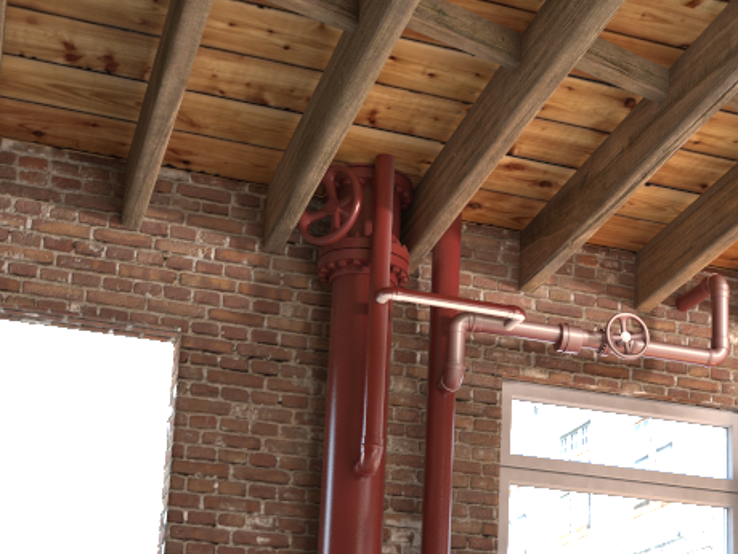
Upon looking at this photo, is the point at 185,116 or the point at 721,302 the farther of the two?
the point at 721,302

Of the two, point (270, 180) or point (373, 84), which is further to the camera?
point (270, 180)

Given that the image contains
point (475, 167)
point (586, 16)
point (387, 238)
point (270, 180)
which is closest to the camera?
point (586, 16)

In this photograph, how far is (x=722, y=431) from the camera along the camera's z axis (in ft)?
21.8

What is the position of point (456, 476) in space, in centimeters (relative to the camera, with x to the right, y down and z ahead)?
(37, 85, 611)

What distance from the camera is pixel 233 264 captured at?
20.2ft

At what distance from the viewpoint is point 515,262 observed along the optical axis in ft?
21.4

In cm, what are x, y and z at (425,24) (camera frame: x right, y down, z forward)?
(19, -83, 495)

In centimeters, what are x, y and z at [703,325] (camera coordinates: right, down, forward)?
(160, 22, 672)

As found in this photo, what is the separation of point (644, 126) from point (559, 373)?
1414 mm

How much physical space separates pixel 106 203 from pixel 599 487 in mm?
2458

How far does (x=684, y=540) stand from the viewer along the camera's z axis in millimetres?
6412

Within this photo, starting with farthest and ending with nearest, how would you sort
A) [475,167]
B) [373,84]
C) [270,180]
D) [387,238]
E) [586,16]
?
[270,180]
[387,238]
[475,167]
[373,84]
[586,16]

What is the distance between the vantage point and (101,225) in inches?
238

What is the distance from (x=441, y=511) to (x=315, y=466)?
1.89ft

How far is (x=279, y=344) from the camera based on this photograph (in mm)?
6091

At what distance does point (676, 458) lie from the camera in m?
6.54

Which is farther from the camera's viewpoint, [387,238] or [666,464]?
[666,464]

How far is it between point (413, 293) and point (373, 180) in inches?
23.2

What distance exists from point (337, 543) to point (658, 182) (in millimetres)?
2056

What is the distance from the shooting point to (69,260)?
5.96m

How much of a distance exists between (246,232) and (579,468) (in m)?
1.81

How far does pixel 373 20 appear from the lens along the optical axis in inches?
188
